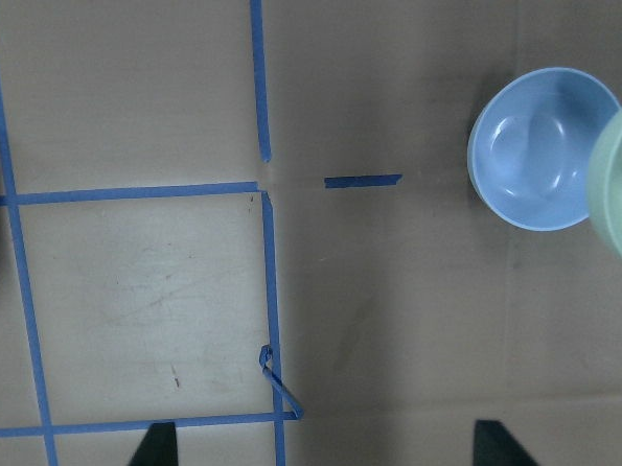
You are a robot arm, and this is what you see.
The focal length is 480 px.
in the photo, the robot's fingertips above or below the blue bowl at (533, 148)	below
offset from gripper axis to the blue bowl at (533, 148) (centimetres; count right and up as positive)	[21.6, 12.3]
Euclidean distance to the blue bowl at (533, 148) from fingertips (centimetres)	39.4
